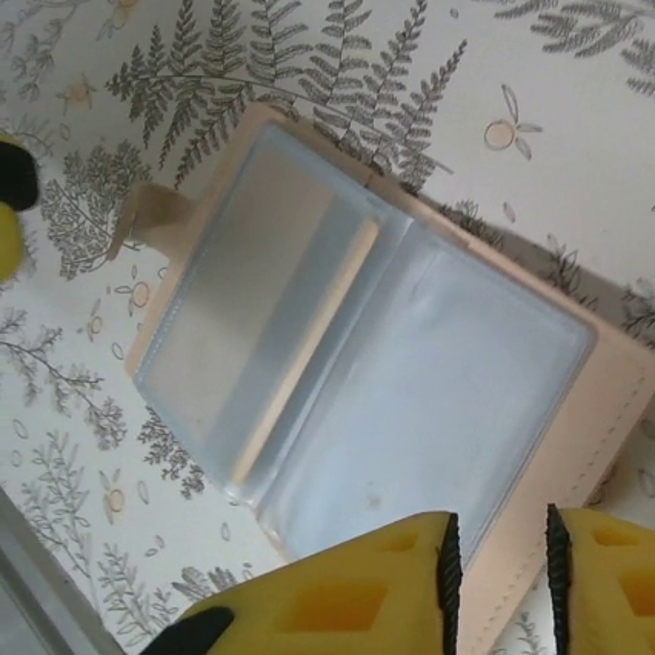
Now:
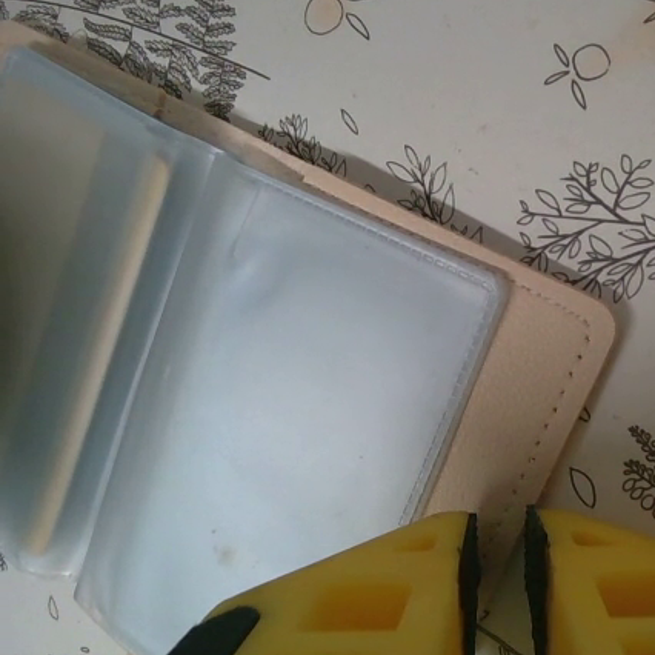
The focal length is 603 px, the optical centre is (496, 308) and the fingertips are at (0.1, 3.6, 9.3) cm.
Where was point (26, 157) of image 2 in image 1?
[268, 203]
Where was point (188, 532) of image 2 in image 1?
[357, 482]
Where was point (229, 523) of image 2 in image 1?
[381, 479]
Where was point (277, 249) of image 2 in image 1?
[444, 293]
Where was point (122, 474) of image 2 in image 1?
[309, 435]
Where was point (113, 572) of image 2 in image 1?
[292, 503]
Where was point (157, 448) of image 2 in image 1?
[340, 419]
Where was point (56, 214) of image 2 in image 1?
[286, 246]
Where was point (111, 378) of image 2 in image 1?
[311, 366]
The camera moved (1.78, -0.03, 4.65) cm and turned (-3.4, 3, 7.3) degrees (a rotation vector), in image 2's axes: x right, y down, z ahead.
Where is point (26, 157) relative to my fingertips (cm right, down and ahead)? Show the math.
In image 1: (268, 203)
Lens distortion: small
Without the rotation = (268, 203) rotated by (3.4, -3, -7.3) degrees = (214, 196)
Parallax in x = 214 - 26 = 188 px
Pixels from centre = 214 - 496 = -282 px
Depth = (focal length * move right - pixels from centre * move ahead) / parallax = (603 * 1.78 - (-282) * 4.65) / 188 = (1073.34 - (-1311.3)) / 188 = 2384.64 / 188 = 12.7 cm
Right of the camera: about -10.1 cm
Down from the camera: about -3.2 cm
From the fingertips = (right, down, depth) - fingertips = (-10.1, -3.2, 12.7) - (0.1, 3.6, 9.3) = (-10.2, -6.8, 3.4) cm
Between the fingers? no
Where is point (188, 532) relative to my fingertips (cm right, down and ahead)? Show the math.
In image 1: (357, 482)
Lens distortion: small
Without the rotation = (357, 482) rotated by (3.4, -3, -7.3) degrees = (347, 464)
Parallax in x = 347 - 188 = 159 px
Pixels from centre = 347 - 496 = -149 px
Depth = (focal length * move right - pixels from centre * move ahead) / parallax = (603 * 1.78 - (-149) * 4.65) / 159 = (1073.34 - (-692.85)) / 159 = 1766.19 / 159 = 11.1 cm
Right of the camera: about -5.8 cm
Down from the camera: about 4.2 cm
From the fingertips = (right, down, depth) - fingertips = (-5.8, 4.2, 11.1) - (0.1, 3.6, 9.3) = (-5.9, 0.6, 1.8) cm
Between the fingers? no
